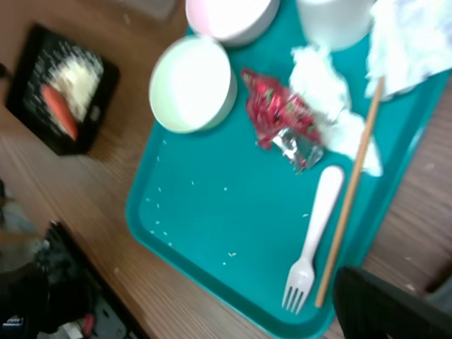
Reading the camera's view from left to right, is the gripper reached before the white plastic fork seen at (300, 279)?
Yes
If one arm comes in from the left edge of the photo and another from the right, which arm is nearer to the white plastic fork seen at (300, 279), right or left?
Right
